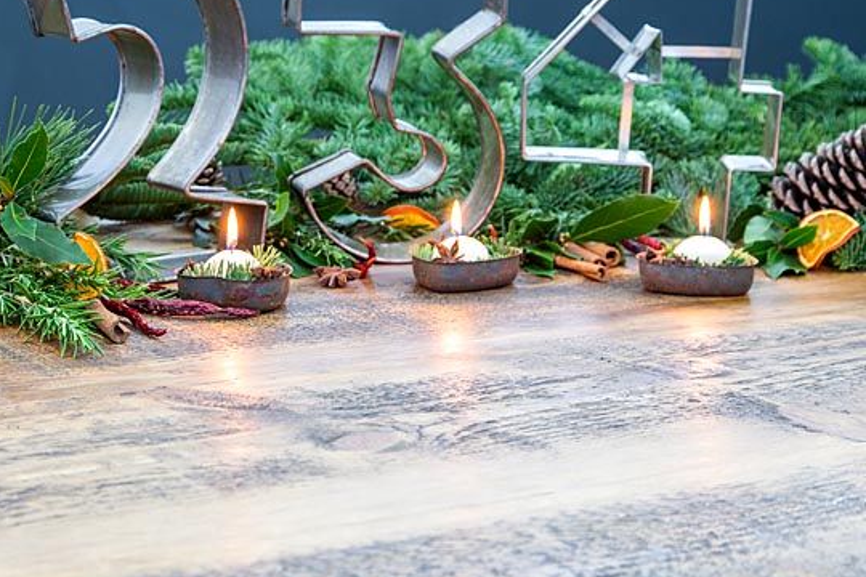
how long is the thing, the rusty metal bowl located at 238,292
Answer in meters.
Answer: 0.08 m
Check the length of the small metal dish located at 696,279. Answer in meters.
Answer: 0.08 m
Tell me how far into the scene the metal number 3 cookie cutter located at 388,77 sits, measured from the camera. Answer in meters.
Answer: 1.84 m
